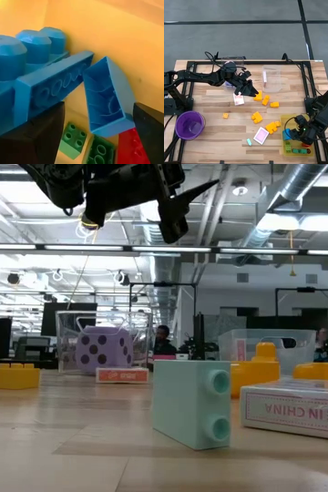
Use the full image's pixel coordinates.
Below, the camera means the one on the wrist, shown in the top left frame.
Left/right offset of the small blue hollow block at (x=107, y=98) with respect to the end effector?

Taken left-right from the claw, the small blue hollow block at (x=107, y=98) is located 10mm to the right.

would 10mm of forward travel leave the gripper short of the small blue hollow block at (x=107, y=98)

Yes.

What's the hand-relative offset to the long blue studded plastic brick at (x=3, y=68)?

Using the gripper's own axes, the move from the fingertips to the long blue studded plastic brick at (x=3, y=68) is 54mm to the left, 35mm up and 20mm back.

